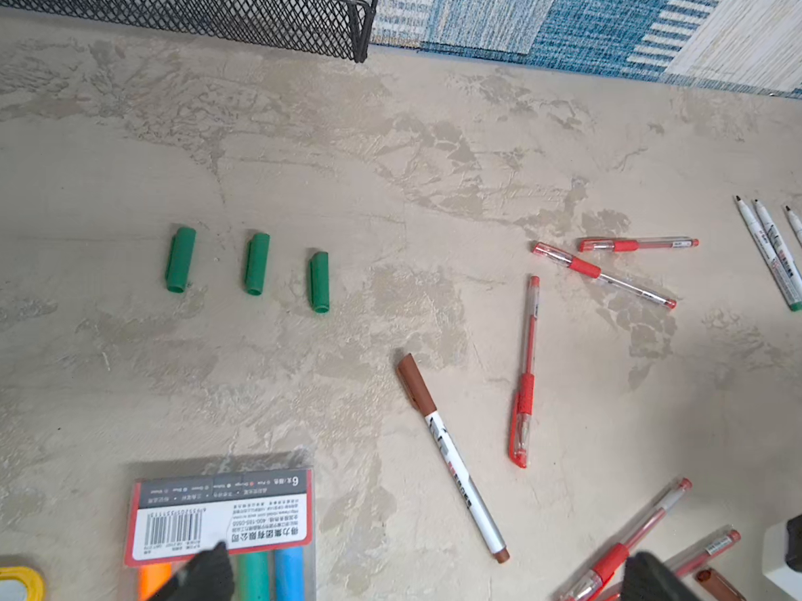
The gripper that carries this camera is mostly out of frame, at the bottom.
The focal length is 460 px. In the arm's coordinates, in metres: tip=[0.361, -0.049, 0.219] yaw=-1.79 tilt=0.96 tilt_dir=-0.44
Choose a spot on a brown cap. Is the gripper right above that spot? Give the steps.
Brown cap: pixel (408, 370)
Going straight down, the gripper lands at: (330, 568)
Error right in the picture ≈ 0.042 m
Error up in the picture ≈ 0.115 m
Picture right, in the arm's axes = (cos(yaw), sin(yaw)) = (cos(-1.79), sin(-1.79)) = (-0.217, -0.976)
Picture up, in the arm's axes = (-sin(yaw), cos(yaw)) = (0.976, -0.217)
Move = error right * picture right + error up * picture up = 0.042 * (-0.217, -0.976) + 0.115 * (0.976, -0.217) = (0.103, -0.066) m
Goal = tip + move = (0.361, -0.049) + (0.103, -0.066) = (0.464, -0.115) m
Distance to move = sqrt(0.103^2 + (-0.066)^2) = 0.122 m
Lined up (within 0.02 m)? 0.122 >= 0.02, so no
